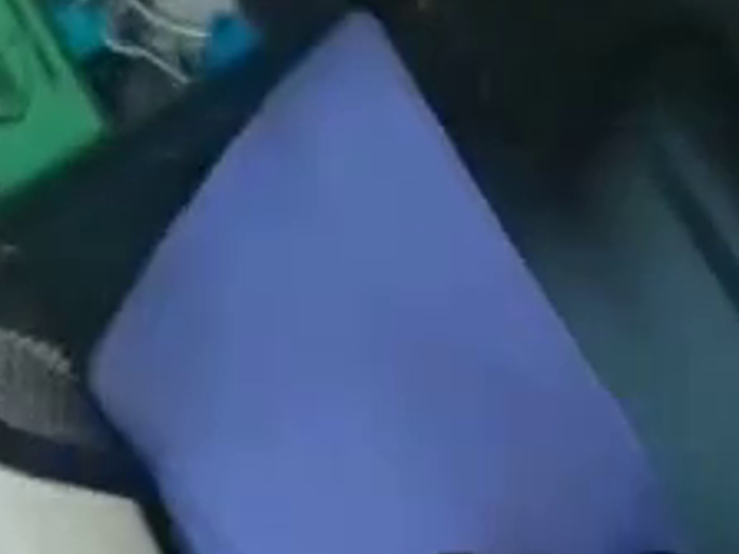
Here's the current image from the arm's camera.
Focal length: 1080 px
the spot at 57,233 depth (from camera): 0.13 metres
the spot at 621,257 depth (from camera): 0.15 metres
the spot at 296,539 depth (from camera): 0.12 metres
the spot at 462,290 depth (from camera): 0.11 metres
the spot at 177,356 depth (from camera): 0.13 metres
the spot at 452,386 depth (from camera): 0.11 metres
